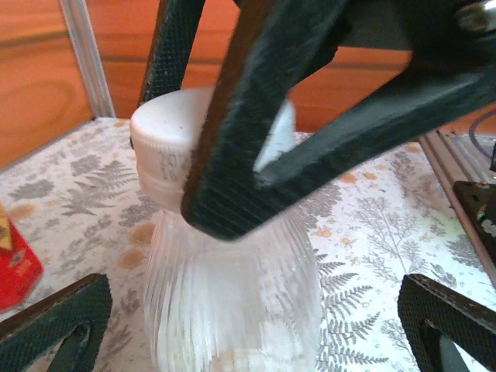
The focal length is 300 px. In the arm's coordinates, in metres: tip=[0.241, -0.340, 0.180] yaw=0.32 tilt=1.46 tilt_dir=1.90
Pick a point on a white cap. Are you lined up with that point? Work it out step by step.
White cap: at (163, 136)
Going straight down, the gripper lands: below the picture
Error right in the picture ≈ -0.017 m
Error up in the picture ≈ -0.004 m
Picture right, in the arm's axes = (cos(yaw), sin(yaw)) = (cos(0.32), sin(0.32)) = (0.949, 0.315)
Picture up, in the arm's axes = (-sin(yaw), cos(yaw)) = (-0.315, 0.949)
Move = error right · picture right + error up · picture up = -0.017 · (0.949, 0.315) + (-0.004) · (-0.315, 0.949) = (-0.015, -0.009) m
Goal = tip + move = (0.241, -0.340) + (-0.015, -0.009) = (0.226, -0.349) m
Distance to move = √((-0.015)² + (-0.009)²) = 0.017 m
Lined up (within 0.02 m)? 0.017 < 0.02, so yes
